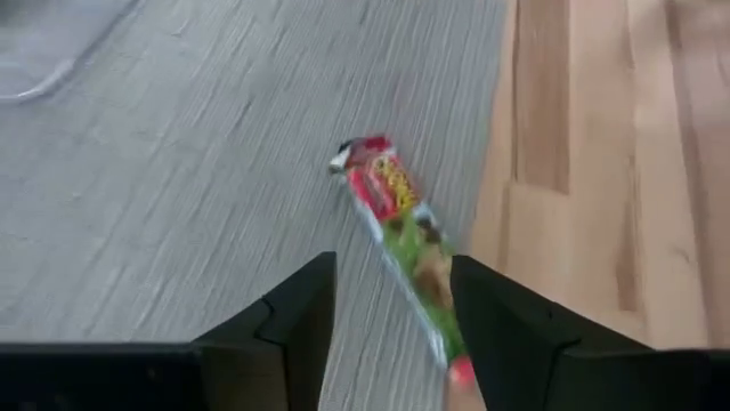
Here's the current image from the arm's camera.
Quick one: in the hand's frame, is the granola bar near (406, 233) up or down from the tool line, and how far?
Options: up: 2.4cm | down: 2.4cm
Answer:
down: 2.4cm
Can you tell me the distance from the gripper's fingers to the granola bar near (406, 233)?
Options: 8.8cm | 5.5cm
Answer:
8.8cm
